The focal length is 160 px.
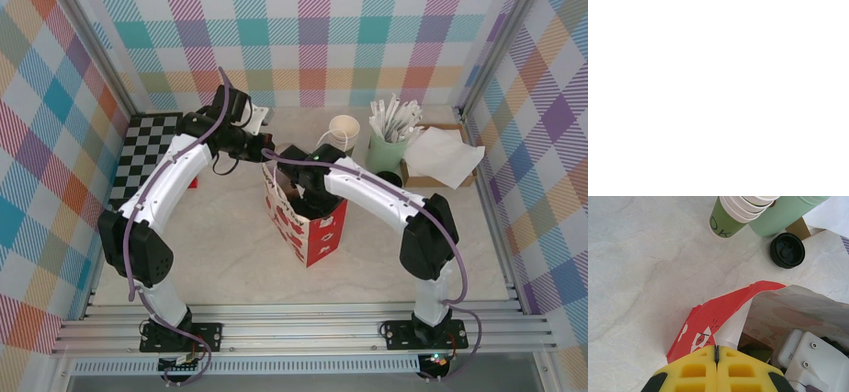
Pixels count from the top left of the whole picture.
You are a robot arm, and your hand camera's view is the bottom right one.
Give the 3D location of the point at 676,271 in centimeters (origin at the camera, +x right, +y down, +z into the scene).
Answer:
(-8.1, -4.5, 32.6)

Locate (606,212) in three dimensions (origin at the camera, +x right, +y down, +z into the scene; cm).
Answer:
(-20.4, -15.3, 29.4)

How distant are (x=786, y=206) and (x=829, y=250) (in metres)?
0.30

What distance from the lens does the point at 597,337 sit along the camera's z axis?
0.26 meters

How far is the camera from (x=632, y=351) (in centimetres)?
27.9

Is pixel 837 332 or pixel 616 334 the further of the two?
pixel 616 334

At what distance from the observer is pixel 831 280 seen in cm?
49.3

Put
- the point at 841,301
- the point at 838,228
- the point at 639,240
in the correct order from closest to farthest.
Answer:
1. the point at 639,240
2. the point at 838,228
3. the point at 841,301

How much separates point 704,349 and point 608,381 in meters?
0.27

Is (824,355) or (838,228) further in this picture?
(838,228)

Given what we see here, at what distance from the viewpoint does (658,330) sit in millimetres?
299

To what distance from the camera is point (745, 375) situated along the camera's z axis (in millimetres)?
72

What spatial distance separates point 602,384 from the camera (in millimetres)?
258

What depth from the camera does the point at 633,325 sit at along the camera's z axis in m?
0.28

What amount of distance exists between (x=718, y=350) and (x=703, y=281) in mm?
269

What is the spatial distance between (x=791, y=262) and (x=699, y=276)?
24.5 centimetres

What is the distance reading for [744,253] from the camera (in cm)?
39.1

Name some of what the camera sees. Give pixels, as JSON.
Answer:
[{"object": "red patterned paper bag", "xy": [722, 314]}]
